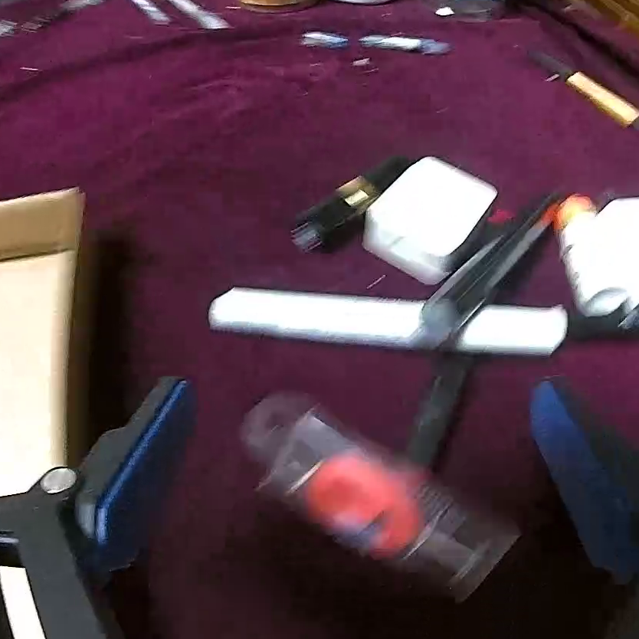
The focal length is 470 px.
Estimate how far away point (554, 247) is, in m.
0.242
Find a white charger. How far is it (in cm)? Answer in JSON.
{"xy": [423, 221], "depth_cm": 21.5}
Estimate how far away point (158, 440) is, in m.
0.087
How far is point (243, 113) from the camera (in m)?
0.292
